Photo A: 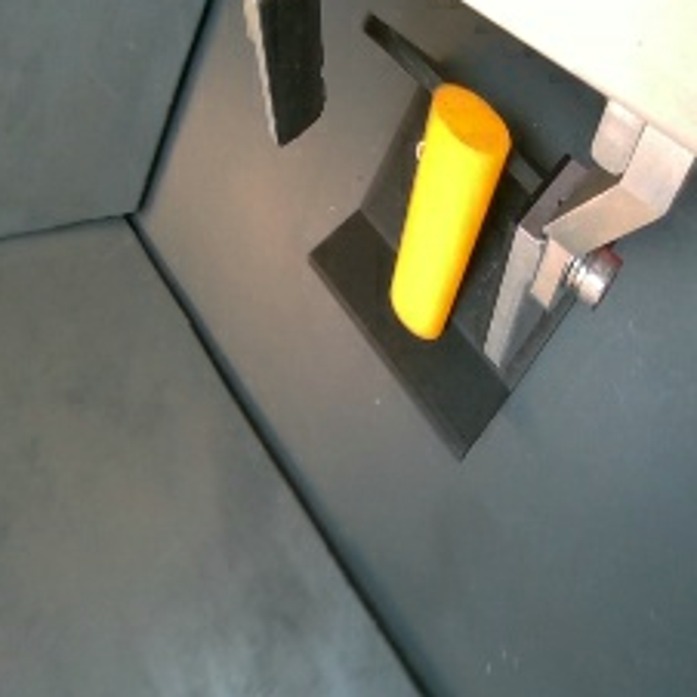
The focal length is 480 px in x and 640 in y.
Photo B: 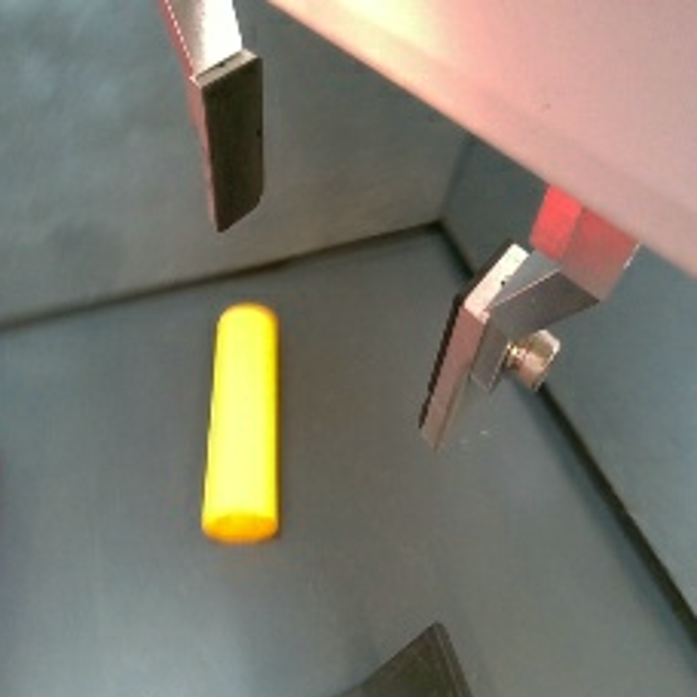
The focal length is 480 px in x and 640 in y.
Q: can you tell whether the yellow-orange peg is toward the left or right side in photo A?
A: right
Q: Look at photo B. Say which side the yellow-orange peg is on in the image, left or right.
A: left
